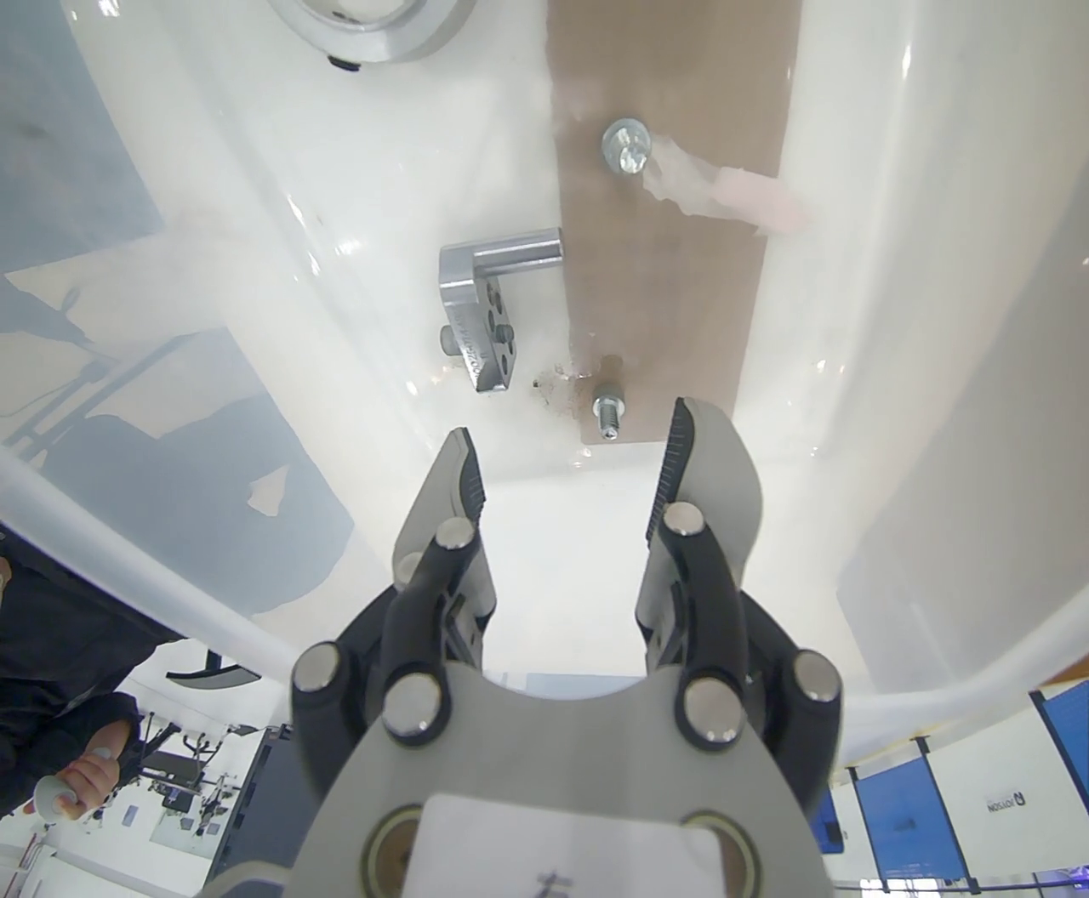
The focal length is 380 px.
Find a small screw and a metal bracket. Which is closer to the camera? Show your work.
Small screw: pixel (607, 397), depth ≈ 15.6 cm
Metal bracket: pixel (478, 332), depth ≈ 11.6 cm
Depths: 11.6 < 15.6
Closer: metal bracket
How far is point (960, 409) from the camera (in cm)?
15.6
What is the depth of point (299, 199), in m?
0.112
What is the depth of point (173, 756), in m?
2.617
